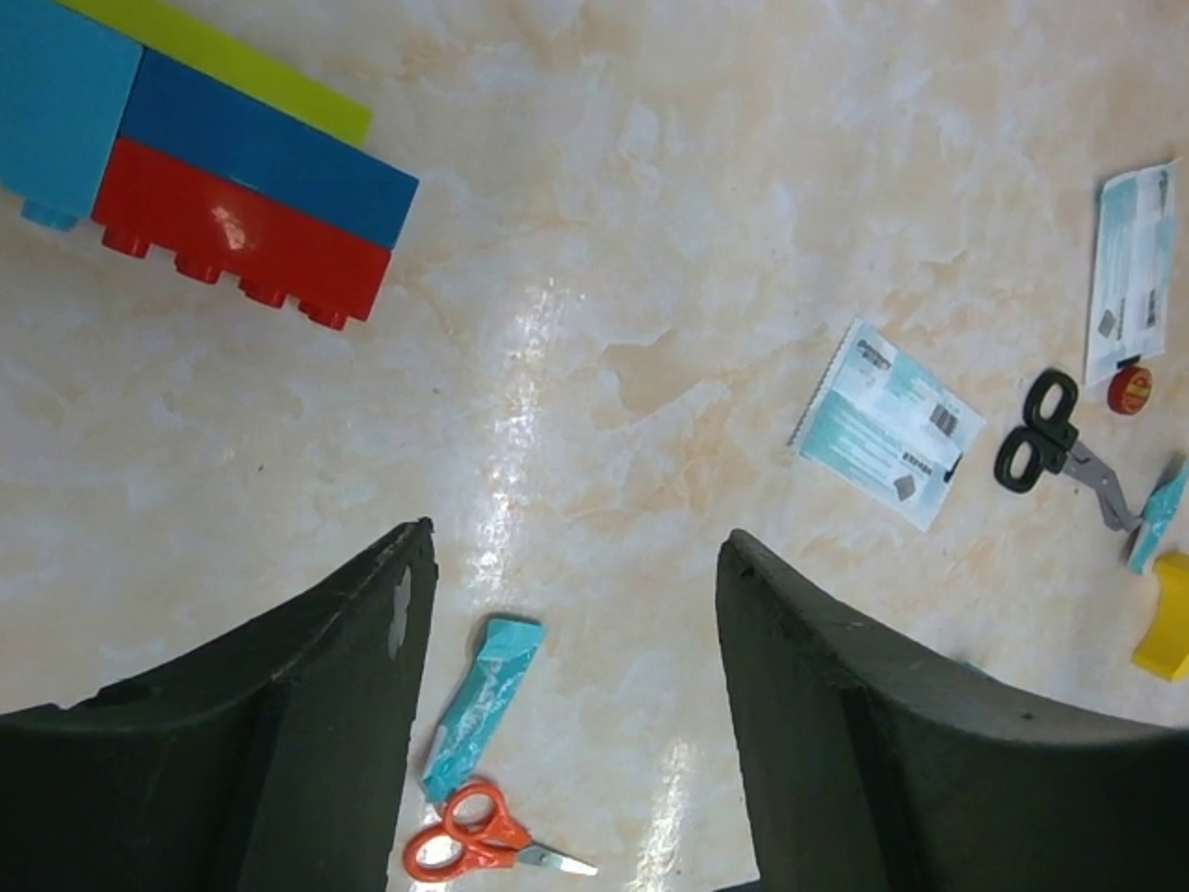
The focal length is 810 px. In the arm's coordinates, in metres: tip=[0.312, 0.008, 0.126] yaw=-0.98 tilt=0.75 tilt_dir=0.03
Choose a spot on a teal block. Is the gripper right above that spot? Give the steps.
Teal block: pixel (26, 69)
Where the gripper would land: (403, 424)
Gap right in the image ≈ -0.083 m
Gap up in the image ≈ 0.088 m
Image right, in the arm's axes = (cos(yaw), sin(yaw)) = (cos(-0.98), sin(-0.98)) = (0.557, -0.830)
Image up, in the arm's axes = (-sin(yaw), cos(yaw)) = (0.830, 0.557)
Move = gap right × image right + gap up × image up = -0.083 × (0.557, -0.830) + 0.088 × (0.830, 0.557) = (0.027, 0.118) m
Goal = tip + move = (0.312, 0.008) + (0.027, 0.118) = (0.339, 0.126) m
Distance to move = √(0.027² + 0.118²) = 0.121 m
Lined up (within 0.02 m)? 0.121 ≥ 0.02, so no
